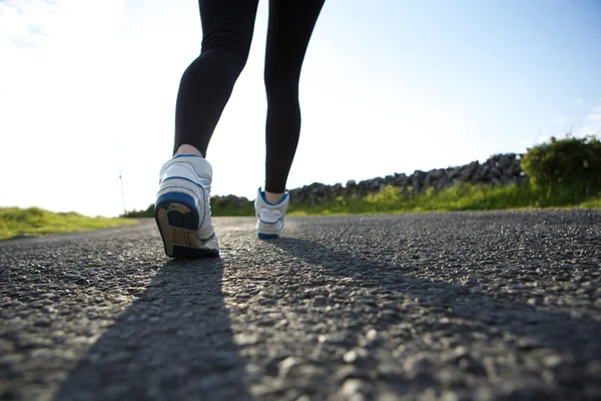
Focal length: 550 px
**Question:** Does the white sneaker at (185, 208) measure less than 40 mm from side to side?
**Answer:** No.

**Question:** How far back from the lens is the white sneaker at (185, 208)?
**Answer:** Around 987 mm.

**Question:** Does the shoe sole at (180, 227) measure wider than 30 mm across?
**Answer:** Yes.

**Question:** What's the distance to the shoe sole at (180, 227) from the camera position?
**Answer:** Around 1019 mm.

